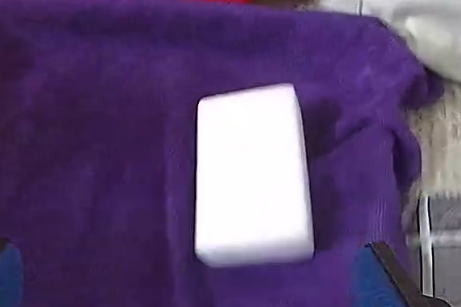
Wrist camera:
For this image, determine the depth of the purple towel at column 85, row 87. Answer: 311 millimeters.
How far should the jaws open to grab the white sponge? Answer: 51 millimeters.
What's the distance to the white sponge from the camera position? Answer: 227 millimeters.
